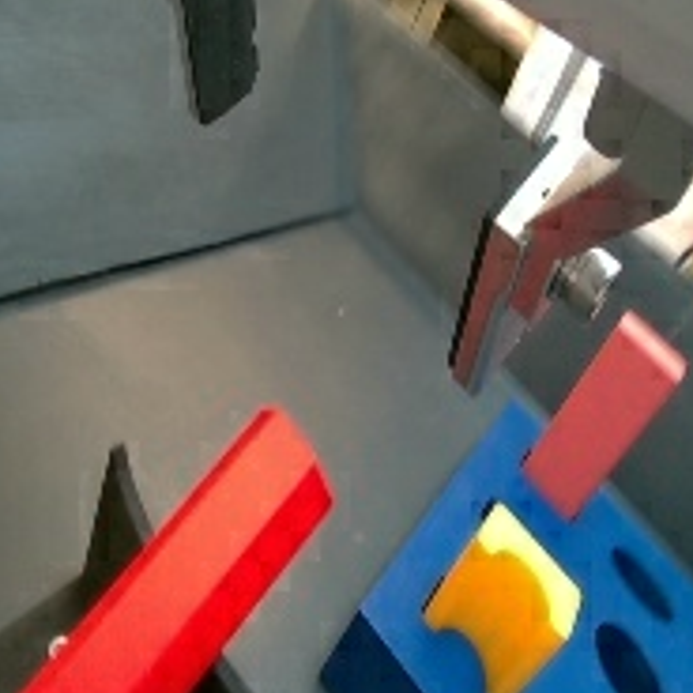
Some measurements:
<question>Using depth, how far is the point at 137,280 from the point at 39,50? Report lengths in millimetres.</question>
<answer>About 131 mm.</answer>
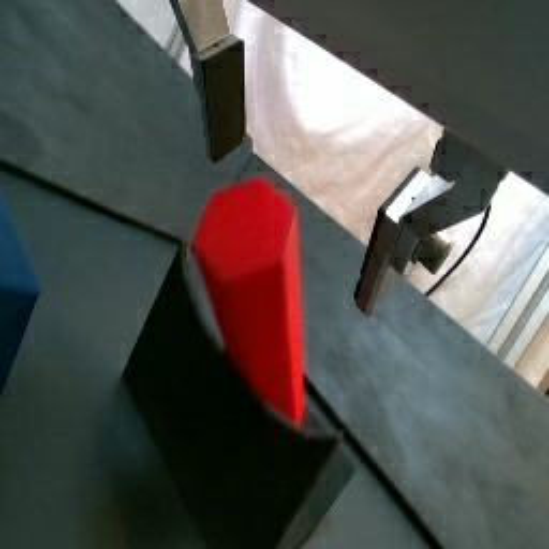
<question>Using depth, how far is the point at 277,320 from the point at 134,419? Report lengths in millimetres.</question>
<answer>About 106 mm.</answer>
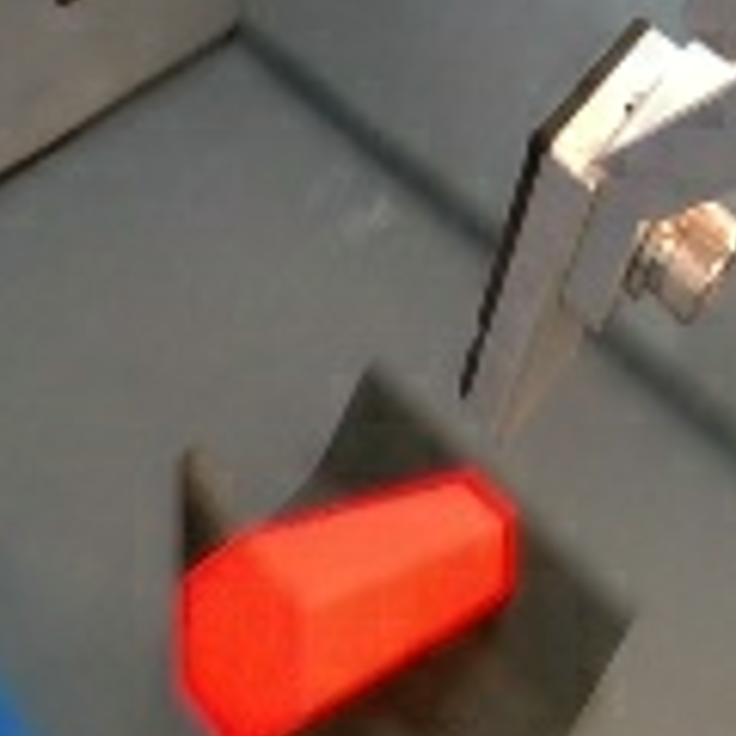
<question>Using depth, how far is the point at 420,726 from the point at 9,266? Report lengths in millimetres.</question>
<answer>About 247 mm.</answer>
